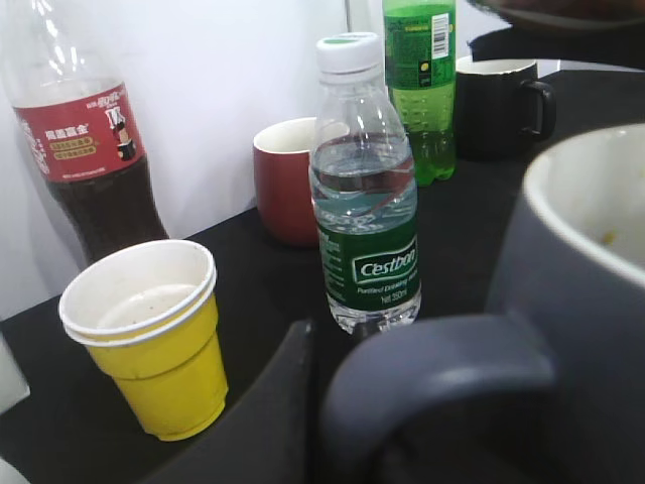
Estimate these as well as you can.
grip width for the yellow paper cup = 0.058 m
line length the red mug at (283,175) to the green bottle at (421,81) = 0.149 m
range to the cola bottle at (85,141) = 0.274 m
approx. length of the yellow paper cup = 0.096 m
